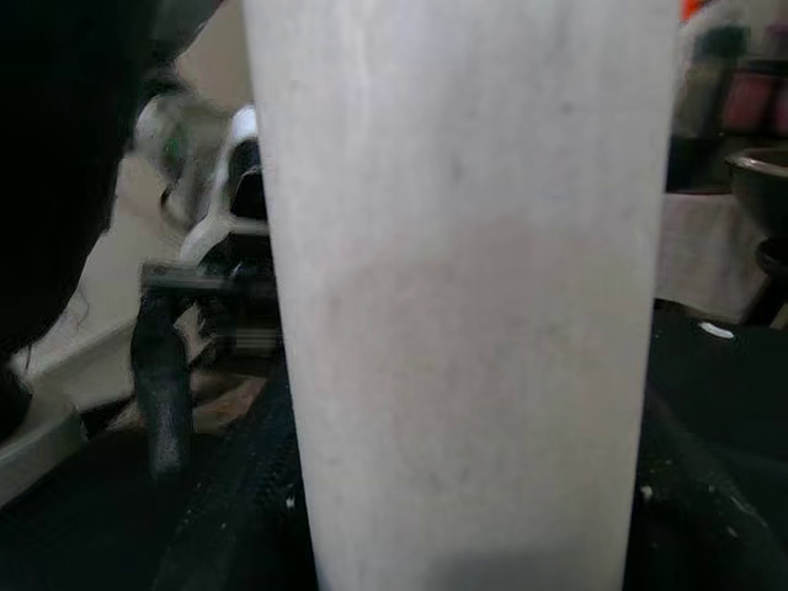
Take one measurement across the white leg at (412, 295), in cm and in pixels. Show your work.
Real size ≈ 4.2 cm
Edge pixels: (278, 295), (653, 295)
Apparent size = 653 − 278 = 375 px
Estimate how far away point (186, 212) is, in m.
0.285
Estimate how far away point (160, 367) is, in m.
0.141
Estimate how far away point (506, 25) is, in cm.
4.4
